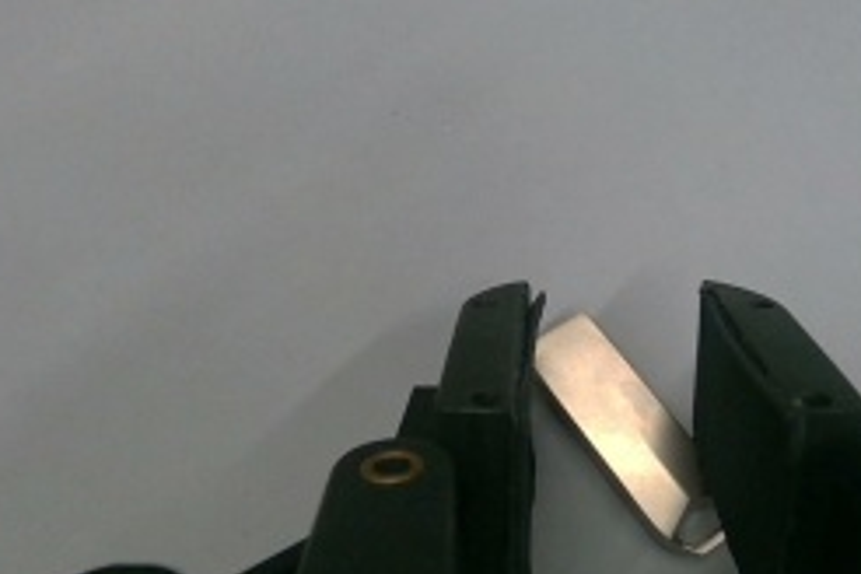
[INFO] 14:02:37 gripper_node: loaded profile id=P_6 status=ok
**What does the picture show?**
A black two-jaw gripper is positioned around a small shiny metal object with a loop at one end, on a grey surface.

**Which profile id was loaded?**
P_6

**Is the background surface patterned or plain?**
Plain, with soft shadows.

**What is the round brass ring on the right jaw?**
The brass ring is on the left side, not the right jaw.

